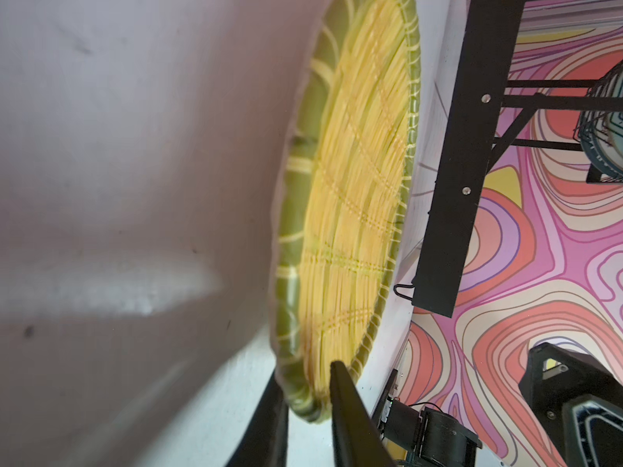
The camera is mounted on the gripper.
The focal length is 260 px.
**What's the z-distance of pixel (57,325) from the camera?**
1.9 in

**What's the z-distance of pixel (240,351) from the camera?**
3.9 in

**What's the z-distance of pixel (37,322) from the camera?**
1.8 in

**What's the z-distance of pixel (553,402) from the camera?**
9.3 in

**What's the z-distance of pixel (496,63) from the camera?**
10.9 in

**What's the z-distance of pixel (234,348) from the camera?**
3.8 in

